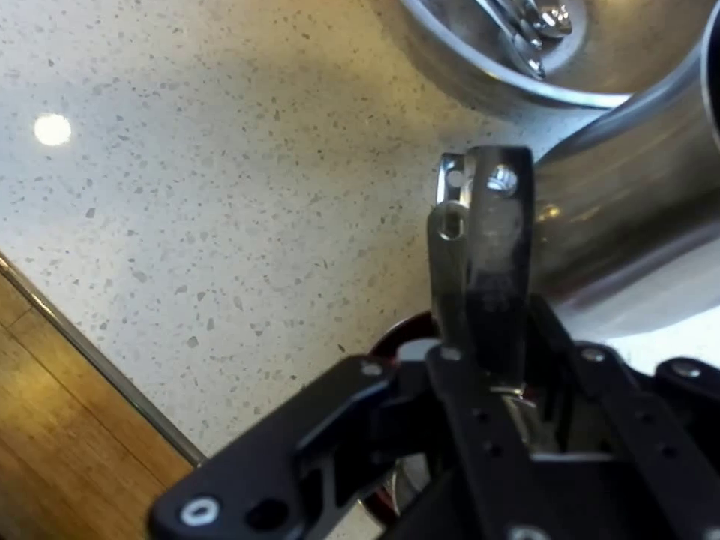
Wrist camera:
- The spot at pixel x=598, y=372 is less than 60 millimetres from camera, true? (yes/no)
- no
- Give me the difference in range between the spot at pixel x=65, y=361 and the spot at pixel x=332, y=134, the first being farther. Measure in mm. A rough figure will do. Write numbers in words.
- eight hundred fifty-six millimetres
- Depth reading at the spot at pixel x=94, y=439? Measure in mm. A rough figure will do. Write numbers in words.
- one thousand one hundred six millimetres
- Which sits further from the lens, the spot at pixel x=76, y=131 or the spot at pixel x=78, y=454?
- the spot at pixel x=78, y=454
